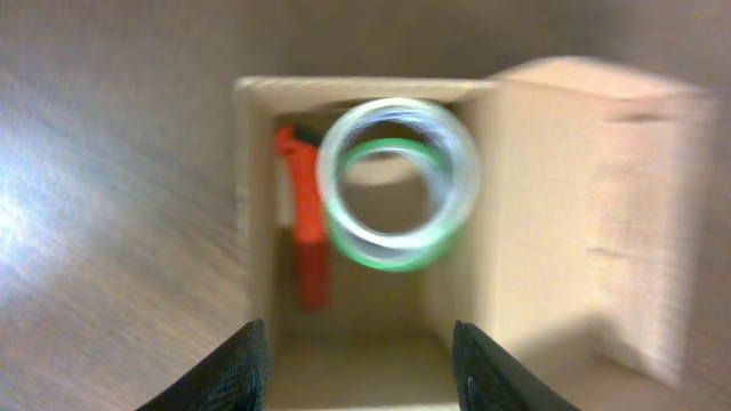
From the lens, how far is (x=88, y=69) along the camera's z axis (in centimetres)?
27.0

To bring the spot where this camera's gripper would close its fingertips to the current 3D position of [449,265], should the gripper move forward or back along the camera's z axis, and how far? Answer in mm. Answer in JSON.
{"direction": "forward", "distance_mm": 189}

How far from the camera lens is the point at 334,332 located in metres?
0.300

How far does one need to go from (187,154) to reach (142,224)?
0.066m

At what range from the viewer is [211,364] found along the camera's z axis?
0.069m

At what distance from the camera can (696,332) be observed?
308 mm

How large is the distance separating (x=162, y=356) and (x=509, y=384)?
0.317 m

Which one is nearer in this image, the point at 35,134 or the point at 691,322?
the point at 35,134

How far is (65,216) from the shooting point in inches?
11.16

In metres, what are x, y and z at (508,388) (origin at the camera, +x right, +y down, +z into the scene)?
(0.025, 0.031, 0.062)

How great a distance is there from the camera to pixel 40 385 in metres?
0.301

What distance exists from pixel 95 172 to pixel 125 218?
0.040 meters

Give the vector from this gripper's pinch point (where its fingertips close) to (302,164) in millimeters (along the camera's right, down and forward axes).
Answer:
(-44, -64, 181)

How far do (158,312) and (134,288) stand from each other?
27 mm

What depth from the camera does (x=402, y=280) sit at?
0.296 meters

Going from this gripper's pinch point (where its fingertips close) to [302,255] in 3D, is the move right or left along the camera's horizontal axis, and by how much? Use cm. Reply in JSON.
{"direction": "left", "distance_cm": 4.6}

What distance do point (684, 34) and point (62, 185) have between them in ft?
1.593

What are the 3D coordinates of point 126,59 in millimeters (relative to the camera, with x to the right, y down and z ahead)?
(-174, -106, 270)

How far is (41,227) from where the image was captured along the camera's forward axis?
284mm

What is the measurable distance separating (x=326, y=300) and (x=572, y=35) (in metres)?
0.276

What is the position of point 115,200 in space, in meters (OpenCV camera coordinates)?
(-0.190, -0.003, 0.283)

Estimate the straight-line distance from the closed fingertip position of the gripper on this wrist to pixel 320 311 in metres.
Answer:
0.212

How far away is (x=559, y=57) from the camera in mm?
279

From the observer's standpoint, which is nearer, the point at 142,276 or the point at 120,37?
the point at 120,37
